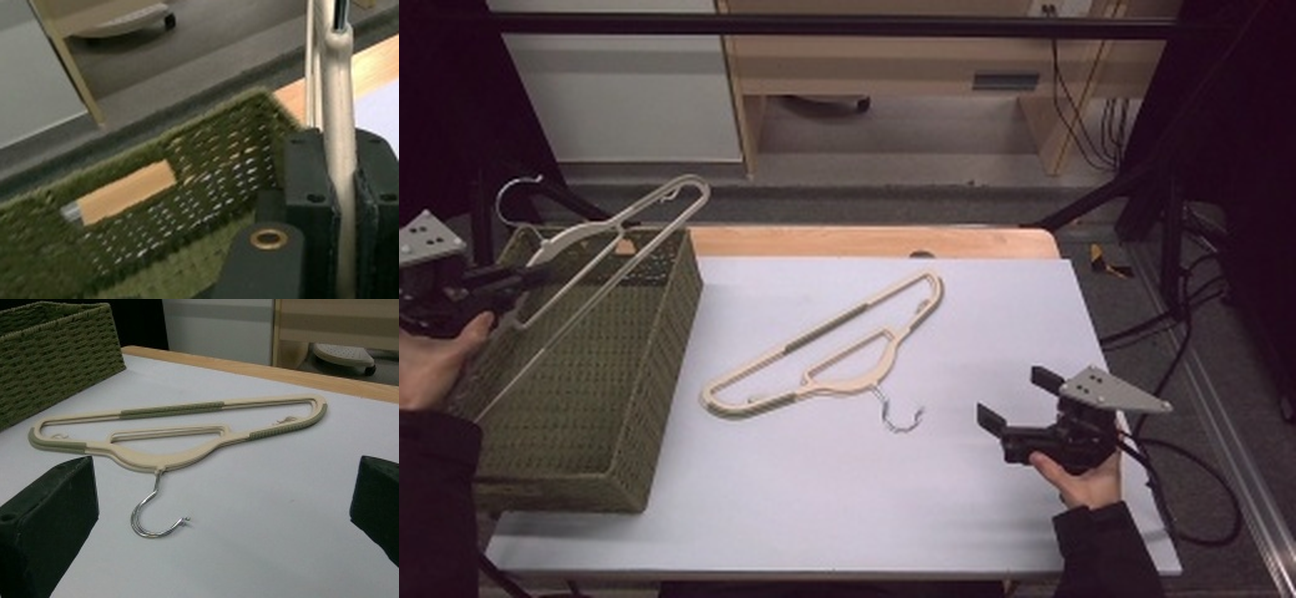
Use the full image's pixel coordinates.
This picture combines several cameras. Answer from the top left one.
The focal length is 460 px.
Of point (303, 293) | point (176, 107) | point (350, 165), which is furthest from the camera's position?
point (176, 107)

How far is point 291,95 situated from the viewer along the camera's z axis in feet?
1.834

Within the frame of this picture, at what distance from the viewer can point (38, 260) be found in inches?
14.20

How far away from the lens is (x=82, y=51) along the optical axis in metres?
1.984

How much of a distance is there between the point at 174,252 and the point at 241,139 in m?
0.114

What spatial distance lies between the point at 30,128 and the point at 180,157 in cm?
124.8

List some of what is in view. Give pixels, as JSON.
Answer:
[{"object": "cream hanger", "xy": [335, 86]}]

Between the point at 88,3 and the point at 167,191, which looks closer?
the point at 167,191

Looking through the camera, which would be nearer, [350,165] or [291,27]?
[350,165]

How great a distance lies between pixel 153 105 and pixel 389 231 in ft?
5.097

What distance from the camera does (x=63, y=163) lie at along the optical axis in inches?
58.95

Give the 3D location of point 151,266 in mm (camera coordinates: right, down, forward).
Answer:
(-38, 98, 397)

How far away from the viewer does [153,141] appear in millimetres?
342

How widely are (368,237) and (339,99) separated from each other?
28 mm

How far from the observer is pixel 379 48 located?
1.927 ft

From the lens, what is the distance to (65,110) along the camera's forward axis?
59.64 inches

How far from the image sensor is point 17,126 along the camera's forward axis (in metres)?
1.483

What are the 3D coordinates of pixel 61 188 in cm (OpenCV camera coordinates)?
(-9.2, 2.7, 33.3)
